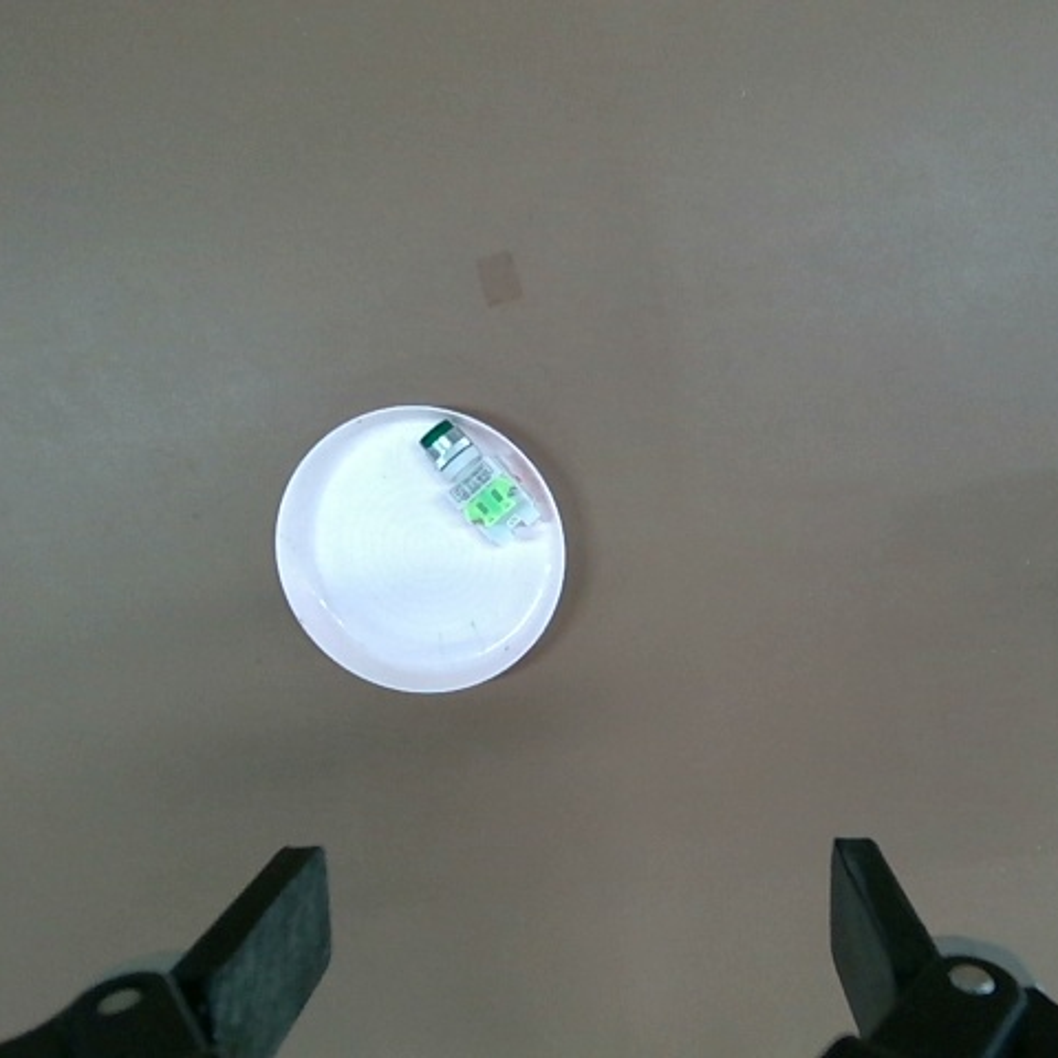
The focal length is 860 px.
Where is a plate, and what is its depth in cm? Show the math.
Pixel: (400, 589)
Edges: (276, 548), (563, 548)
Apparent span = 563 - 276 = 287 px
Actual span ≈ 18.4 cm
Distance from the camera = focal length * actual span / apparent span = 860 * 18.4 / 287 = 55.1 cm
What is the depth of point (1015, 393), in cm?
52.6
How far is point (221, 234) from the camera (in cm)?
52.6
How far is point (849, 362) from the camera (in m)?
0.526
